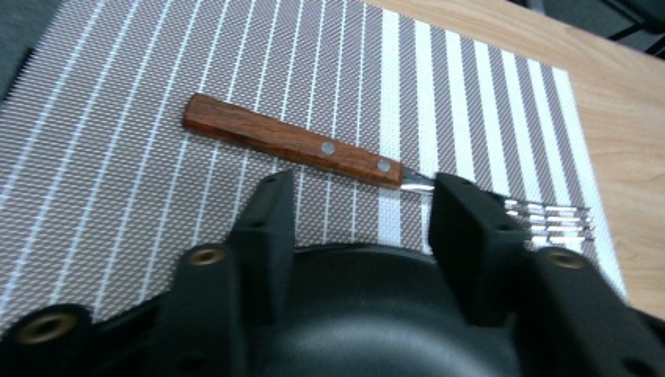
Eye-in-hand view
Q: distance camera the spot at <527, 215>
A: 18.5cm.
Q: How much distance separates the camera from the spot at <515, 107>?
A: 21.5cm.
Q: Which one is more in the foreground, the spot at <485, 79> or the spot at <55, 187>?
A: The spot at <55, 187>.
Q: Along the viewing direction, how far away is the spot at <69, 52>?
A: 14.5cm.
Q: What's the distance to the spot at <119, 121> from the camera position?
A: 14.0cm.
Q: Depth of the spot at <585, 84> from the viewer?
A: 24.9cm.
Q: What's the length of the vector from the spot at <527, 215> to the spot at <119, 121>?
A: 20.4cm.
